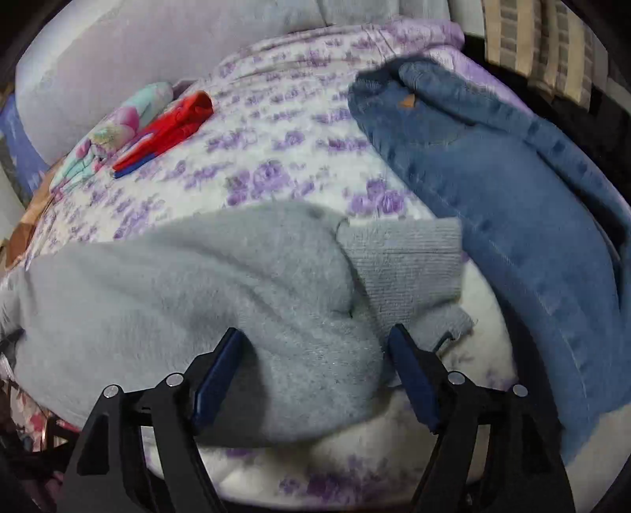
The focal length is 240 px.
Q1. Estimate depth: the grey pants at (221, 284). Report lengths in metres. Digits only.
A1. 0.119

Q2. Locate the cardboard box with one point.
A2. Not in this picture

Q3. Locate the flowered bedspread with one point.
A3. (276, 158)

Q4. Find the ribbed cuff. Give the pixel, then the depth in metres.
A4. (402, 261), 0.118 m

